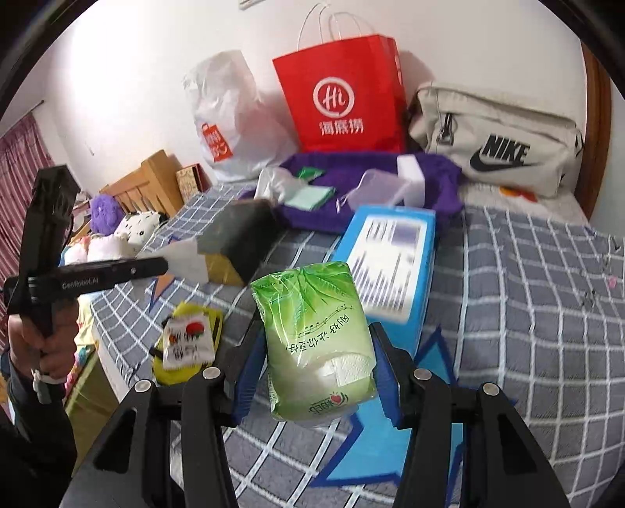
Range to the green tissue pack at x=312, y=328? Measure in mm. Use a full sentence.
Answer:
The green tissue pack at x=312, y=328 lies at roughly 106 millimetres from the camera.
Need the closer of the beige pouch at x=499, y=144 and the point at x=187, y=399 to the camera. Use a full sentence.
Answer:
Of the two, the beige pouch at x=499, y=144 and the point at x=187, y=399, the one nearest the camera is the point at x=187, y=399.
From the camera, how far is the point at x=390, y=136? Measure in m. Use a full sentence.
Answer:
The camera is separated from the point at x=390, y=136 by 0.395 metres.
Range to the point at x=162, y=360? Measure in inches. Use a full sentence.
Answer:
The point at x=162, y=360 appears at a camera distance of 8.3 inches.
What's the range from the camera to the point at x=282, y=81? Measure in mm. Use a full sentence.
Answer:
The distance between the lens and the point at x=282, y=81 is 390 millimetres.
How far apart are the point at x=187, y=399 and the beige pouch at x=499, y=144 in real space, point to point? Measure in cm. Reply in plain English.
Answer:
Straight-line distance, the point at x=187, y=399 to the beige pouch at x=499, y=144: 47.8 centimetres.
